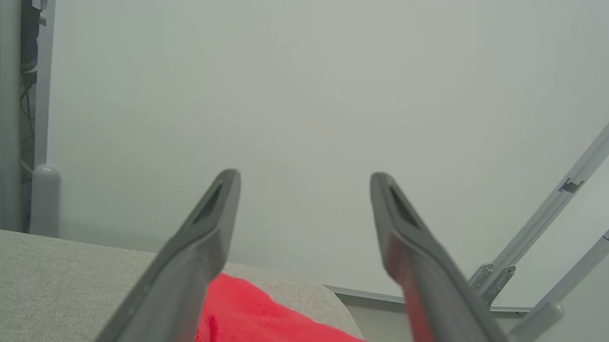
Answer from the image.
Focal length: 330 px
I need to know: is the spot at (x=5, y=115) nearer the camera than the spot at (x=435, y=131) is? yes
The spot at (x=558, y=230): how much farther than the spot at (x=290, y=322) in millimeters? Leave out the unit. 539
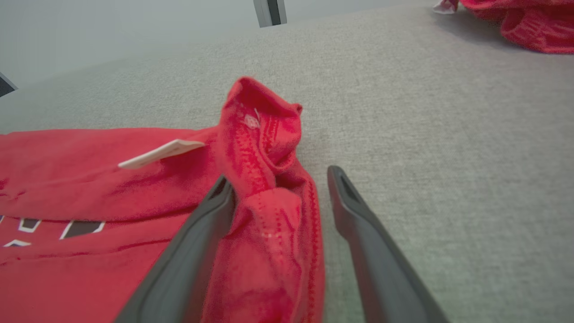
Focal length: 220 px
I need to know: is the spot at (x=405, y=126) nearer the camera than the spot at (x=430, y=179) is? no
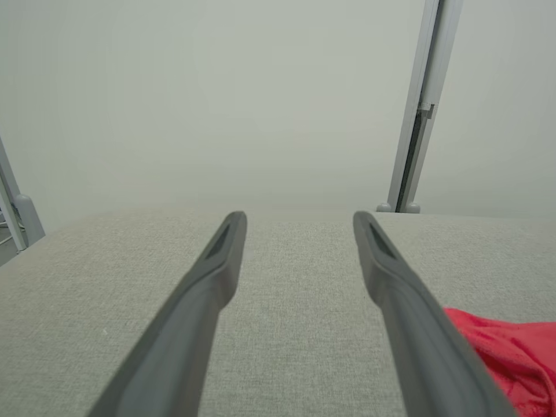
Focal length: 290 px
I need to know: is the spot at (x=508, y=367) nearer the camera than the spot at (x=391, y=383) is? yes
